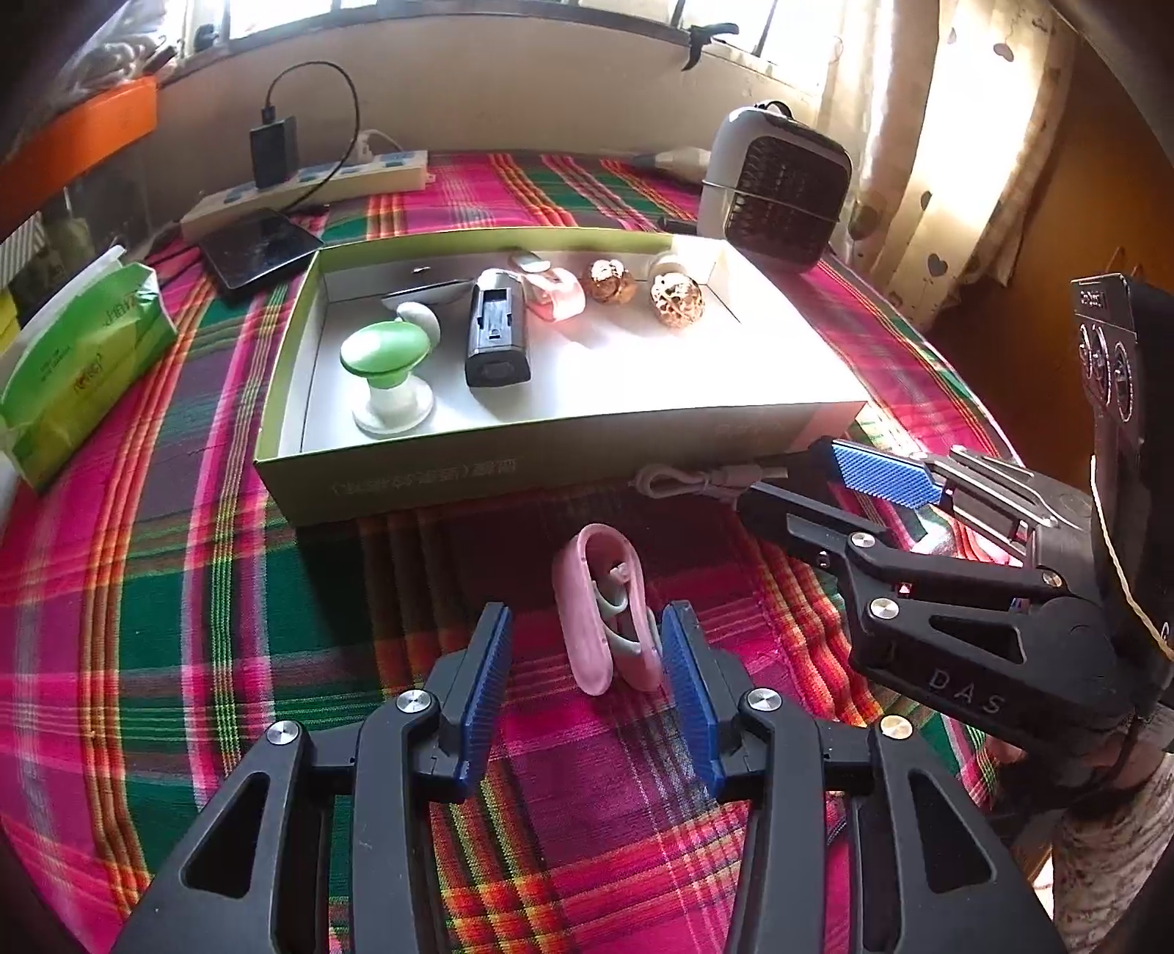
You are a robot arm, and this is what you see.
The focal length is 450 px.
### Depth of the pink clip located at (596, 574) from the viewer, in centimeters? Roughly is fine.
Roughly 14 cm from the viewpoint.

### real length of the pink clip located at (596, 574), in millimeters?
Probably 46 mm.

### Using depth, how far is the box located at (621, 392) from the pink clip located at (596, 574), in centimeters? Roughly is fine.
About 9 cm, straight-line.

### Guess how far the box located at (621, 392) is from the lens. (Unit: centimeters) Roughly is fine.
Close to 20 cm.

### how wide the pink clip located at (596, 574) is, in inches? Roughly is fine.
That'd be about 1 in.

